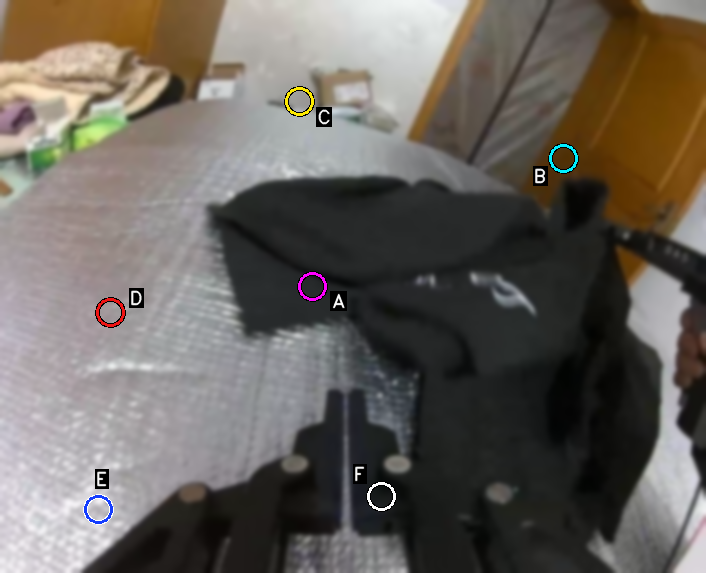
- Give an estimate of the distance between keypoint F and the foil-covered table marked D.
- Roughly 15.8 cm.
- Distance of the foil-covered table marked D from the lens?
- Roughly 13.7 cm.
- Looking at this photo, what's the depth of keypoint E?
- Roughly 7.3 cm.
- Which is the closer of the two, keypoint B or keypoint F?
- Keypoint F.
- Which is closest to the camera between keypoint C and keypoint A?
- Keypoint A.
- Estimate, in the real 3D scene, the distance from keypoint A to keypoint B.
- Roughly 182.0 cm.
